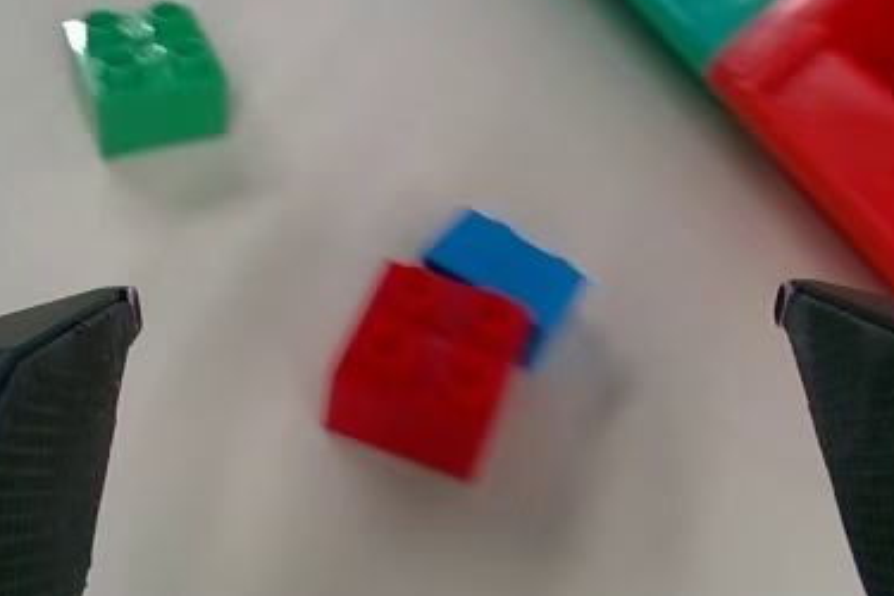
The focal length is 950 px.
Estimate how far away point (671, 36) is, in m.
0.258
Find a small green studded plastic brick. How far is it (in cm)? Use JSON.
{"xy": [151, 75], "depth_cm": 21.7}
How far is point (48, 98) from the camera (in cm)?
23.2
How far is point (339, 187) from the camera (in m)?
0.223
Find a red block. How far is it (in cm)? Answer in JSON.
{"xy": [430, 356], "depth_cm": 16.8}
